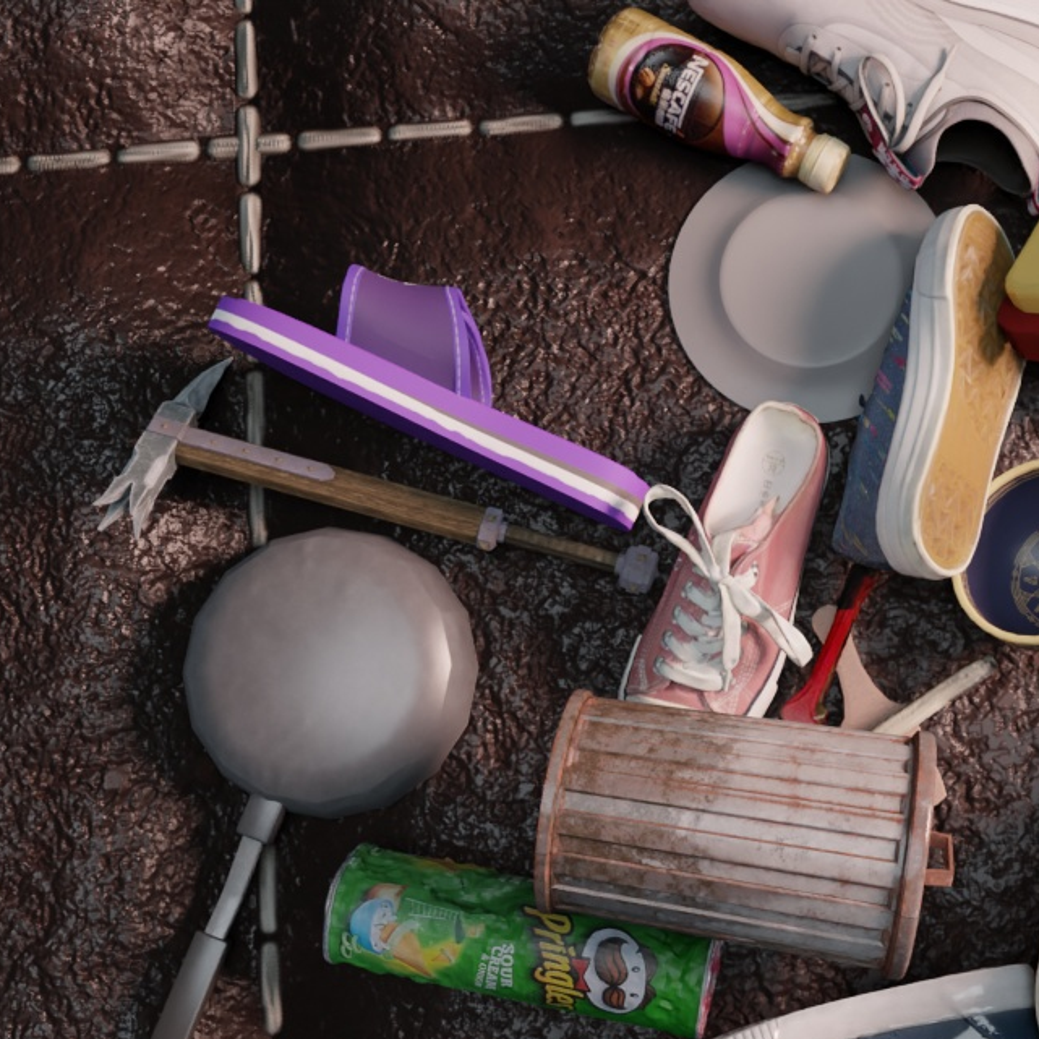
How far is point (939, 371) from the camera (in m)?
0.847
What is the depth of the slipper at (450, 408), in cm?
88.0
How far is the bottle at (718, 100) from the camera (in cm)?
91.8
